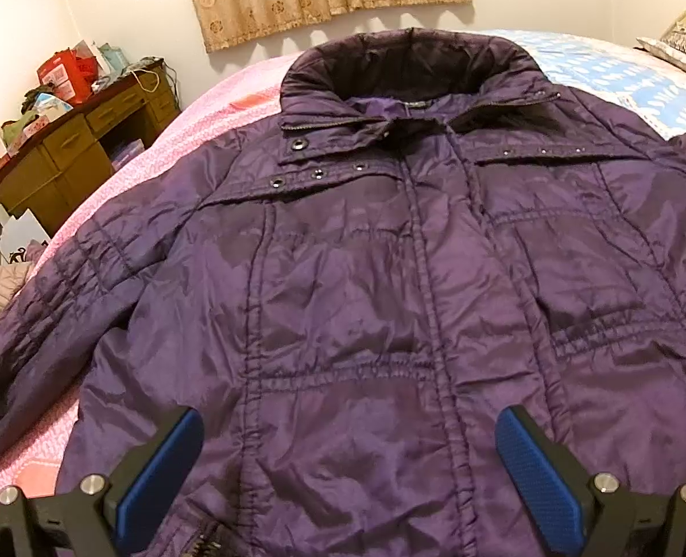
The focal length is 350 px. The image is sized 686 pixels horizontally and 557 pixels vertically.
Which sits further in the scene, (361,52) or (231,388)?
(361,52)

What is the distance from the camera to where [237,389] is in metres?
0.12

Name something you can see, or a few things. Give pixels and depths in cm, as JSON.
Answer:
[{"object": "purple quilted jacket", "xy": [386, 291], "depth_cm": 13.7}, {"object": "bed", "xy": [173, 147], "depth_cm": 37.4}]

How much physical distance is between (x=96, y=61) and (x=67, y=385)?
6.666ft

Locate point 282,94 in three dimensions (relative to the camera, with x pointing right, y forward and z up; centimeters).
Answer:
(-4.9, 25.9, 15.2)

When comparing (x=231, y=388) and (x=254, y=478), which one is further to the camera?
(x=231, y=388)

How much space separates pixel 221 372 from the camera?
4.99 inches

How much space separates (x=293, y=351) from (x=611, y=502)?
0.11 meters

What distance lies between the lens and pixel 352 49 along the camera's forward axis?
0.894 ft

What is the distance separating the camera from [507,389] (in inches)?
3.85

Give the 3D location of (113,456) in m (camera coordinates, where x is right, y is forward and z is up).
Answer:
(-0.095, 0.108, -0.071)

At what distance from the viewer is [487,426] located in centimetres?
9.1

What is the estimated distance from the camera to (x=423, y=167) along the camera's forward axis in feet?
0.66

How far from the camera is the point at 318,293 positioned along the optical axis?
143mm

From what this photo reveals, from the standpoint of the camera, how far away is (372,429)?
9.9cm

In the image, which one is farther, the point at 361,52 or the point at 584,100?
the point at 361,52

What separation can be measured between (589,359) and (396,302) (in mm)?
76

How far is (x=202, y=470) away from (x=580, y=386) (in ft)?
0.43
